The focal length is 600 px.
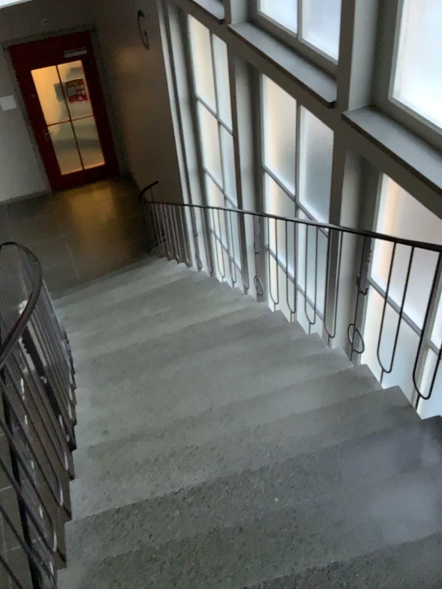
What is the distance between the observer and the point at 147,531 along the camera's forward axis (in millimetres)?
2229

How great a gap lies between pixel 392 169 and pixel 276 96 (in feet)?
6.96

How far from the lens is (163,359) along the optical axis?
13.5 feet

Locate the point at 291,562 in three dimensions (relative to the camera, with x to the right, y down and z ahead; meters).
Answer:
(0.23, 0.86, 1.94)

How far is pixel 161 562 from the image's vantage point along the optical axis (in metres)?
2.05

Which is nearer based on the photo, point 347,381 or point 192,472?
point 192,472

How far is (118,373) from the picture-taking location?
13.1ft

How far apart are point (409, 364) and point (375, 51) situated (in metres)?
1.61

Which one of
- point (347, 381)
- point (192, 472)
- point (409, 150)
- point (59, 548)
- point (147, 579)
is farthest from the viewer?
point (347, 381)

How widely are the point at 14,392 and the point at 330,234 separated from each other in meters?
2.16

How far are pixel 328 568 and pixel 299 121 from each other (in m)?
3.71

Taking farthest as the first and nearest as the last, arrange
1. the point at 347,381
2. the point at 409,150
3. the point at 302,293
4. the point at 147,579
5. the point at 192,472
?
the point at 302,293
the point at 347,381
the point at 409,150
the point at 192,472
the point at 147,579

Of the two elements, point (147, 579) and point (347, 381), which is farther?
point (347, 381)

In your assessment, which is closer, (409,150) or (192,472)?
(192,472)

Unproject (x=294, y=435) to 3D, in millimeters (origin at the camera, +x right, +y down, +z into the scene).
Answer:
(334, 646, 2761)

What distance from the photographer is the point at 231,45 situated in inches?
182

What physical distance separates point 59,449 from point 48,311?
0.92 m

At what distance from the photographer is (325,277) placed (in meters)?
3.69

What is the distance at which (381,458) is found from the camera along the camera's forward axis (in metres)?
2.43

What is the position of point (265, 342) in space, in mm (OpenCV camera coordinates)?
(304, 324, 4096)

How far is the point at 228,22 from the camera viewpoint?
4.57m

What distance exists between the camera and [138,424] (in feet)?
10.4

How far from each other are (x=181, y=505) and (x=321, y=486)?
554mm
